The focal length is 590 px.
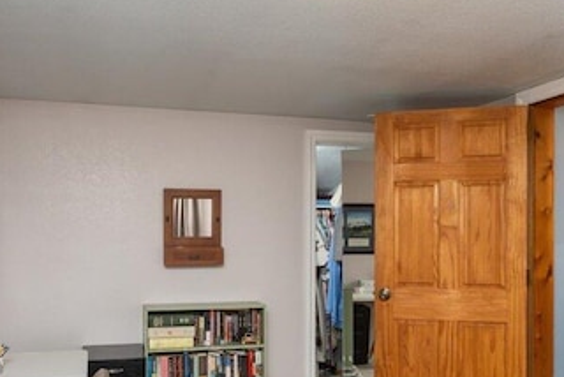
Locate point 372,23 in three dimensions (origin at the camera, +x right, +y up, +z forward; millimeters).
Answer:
(358, 644, 2387)

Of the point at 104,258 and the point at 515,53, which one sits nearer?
the point at 515,53

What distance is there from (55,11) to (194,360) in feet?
7.52

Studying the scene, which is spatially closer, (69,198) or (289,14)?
(289,14)

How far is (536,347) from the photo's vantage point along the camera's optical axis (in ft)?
11.0

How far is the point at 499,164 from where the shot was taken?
339 centimetres

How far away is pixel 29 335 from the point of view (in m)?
3.64

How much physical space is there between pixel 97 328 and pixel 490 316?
244cm

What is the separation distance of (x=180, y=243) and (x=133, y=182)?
0.51m

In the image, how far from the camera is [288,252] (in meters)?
4.17

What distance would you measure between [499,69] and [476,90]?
17.9 inches

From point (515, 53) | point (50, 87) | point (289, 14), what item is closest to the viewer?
point (289, 14)

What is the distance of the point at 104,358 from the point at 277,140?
1.87 m

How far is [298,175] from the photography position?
4.23 m

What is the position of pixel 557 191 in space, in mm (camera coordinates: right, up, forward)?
(1675, -23, 3594)

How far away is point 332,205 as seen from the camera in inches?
264

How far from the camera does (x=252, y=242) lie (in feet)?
13.5

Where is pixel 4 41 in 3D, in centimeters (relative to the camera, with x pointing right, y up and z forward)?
(-120, 63, 260)

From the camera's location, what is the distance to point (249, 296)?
4.07 m

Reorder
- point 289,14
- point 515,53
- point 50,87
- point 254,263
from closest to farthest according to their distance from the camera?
point 289,14
point 515,53
point 50,87
point 254,263

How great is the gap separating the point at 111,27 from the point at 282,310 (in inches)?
94.0

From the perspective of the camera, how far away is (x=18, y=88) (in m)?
3.46

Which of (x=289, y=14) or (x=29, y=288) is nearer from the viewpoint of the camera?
(x=289, y=14)
